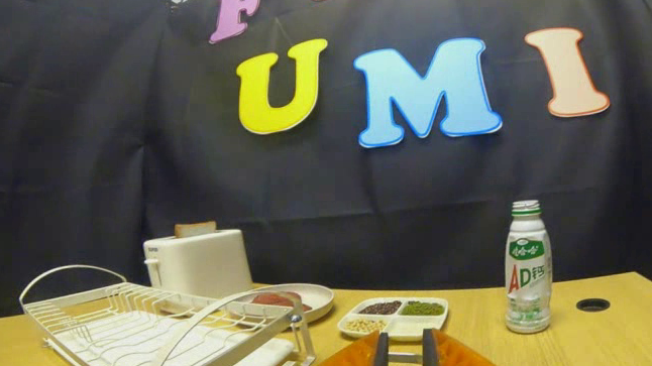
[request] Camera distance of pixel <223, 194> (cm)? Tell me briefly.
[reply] Seen from the camera, pixel <223, 194> lies at a depth of 92.4 centimeters.
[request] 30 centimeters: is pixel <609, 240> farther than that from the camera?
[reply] Yes.
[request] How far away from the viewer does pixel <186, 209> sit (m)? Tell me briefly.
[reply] The depth of pixel <186, 209> is 0.977 meters.
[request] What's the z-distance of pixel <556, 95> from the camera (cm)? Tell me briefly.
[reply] Pixel <556, 95> appears at a camera distance of 59.1 centimeters.
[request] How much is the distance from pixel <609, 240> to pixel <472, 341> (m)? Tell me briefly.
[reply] Between pixel <609, 240> and pixel <472, 341>, the distance is 0.480 meters.
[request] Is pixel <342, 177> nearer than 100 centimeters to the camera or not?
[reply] Yes.
